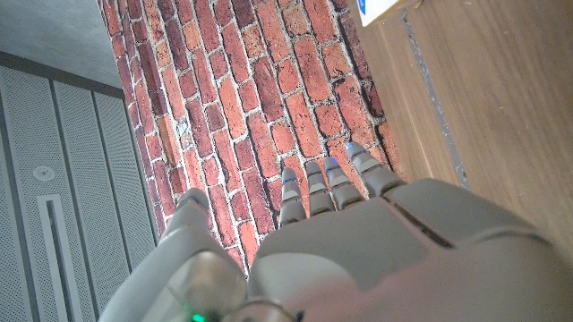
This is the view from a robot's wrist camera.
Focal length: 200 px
From where this photo was taken, how far away is pixel (125, 110), in cm?
It's roughly 151.0cm from the lens.
Estimate the distance that separates pixel (89, 236) and pixel (397, 55). Answer in cm.
Estimated: 154.9cm.
Please report the distance between the lens and pixel (93, 302). Answer in cm.
Pixel (93, 302) sits about 102.3cm away.
Based on this photo, what's the distance between pixel (121, 182) and pixel (93, 302), in cm?
Looks like 63.1cm.
If I'm looking through this camera, how far away is pixel (262, 138), in cm?
It's roughly 60.6cm from the lens.
